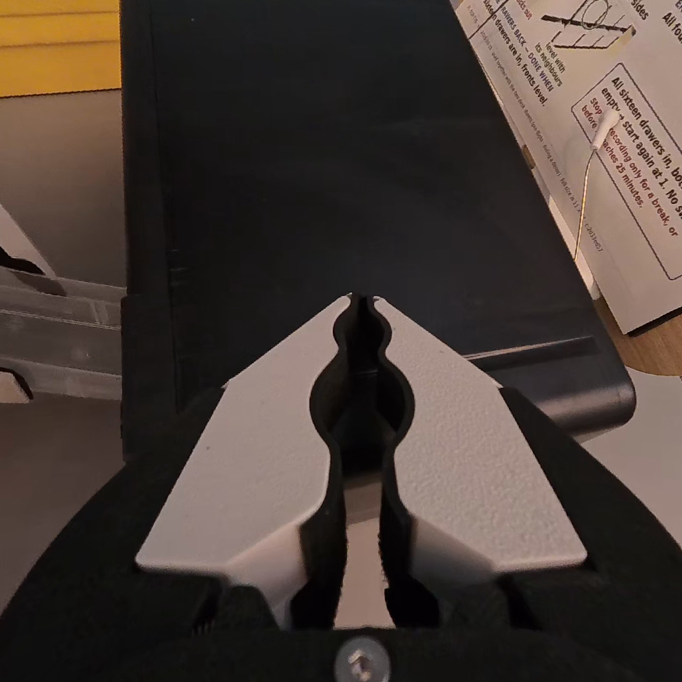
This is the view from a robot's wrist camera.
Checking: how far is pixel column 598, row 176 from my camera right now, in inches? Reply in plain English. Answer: The depth of pixel column 598, row 176 is 10.4 in.
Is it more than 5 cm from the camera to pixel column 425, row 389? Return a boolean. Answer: True
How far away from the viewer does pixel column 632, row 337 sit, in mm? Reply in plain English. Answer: Relative to the camera, pixel column 632, row 337 sits at a depth of 250 mm.
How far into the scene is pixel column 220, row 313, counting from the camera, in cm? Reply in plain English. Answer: Along the camera's viewing axis, pixel column 220, row 313 is 15.2 cm out.
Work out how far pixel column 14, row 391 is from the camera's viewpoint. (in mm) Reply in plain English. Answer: Pixel column 14, row 391 lies at roughly 248 mm from the camera.
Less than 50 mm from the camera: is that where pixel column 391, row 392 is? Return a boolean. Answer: False
